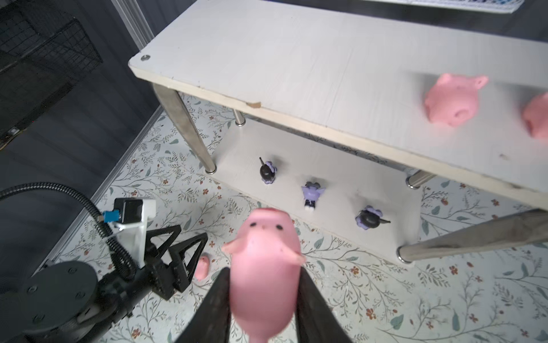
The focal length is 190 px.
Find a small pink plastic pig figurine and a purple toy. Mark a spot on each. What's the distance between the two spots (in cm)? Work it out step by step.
Small pink plastic pig figurine: pixel (265, 247), depth ≈ 7.6 cm
Purple toy: pixel (312, 191), depth ≈ 41.3 cm
Gap across the image ≈ 10.6 cm
Depth gap = 41.3 − 7.6 = 33.7 cm
Total distance = √(gap across the image² + depth gap²) = √(10.6² + 33.7²) = 35.3 cm
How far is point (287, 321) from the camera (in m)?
0.080
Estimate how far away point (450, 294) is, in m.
0.397
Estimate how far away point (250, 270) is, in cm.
7.6
